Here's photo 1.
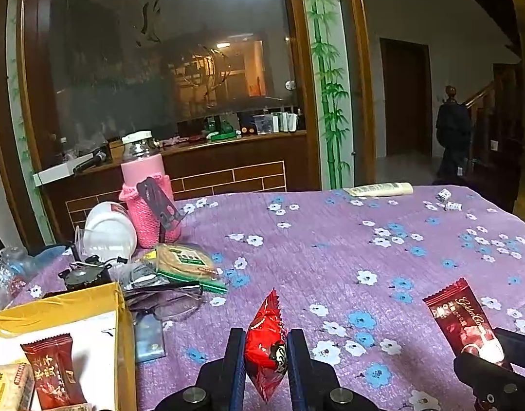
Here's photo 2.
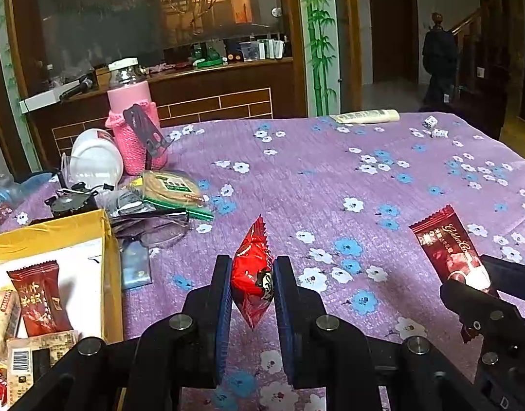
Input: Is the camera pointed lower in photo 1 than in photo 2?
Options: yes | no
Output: no
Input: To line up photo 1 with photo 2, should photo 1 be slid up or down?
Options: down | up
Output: up
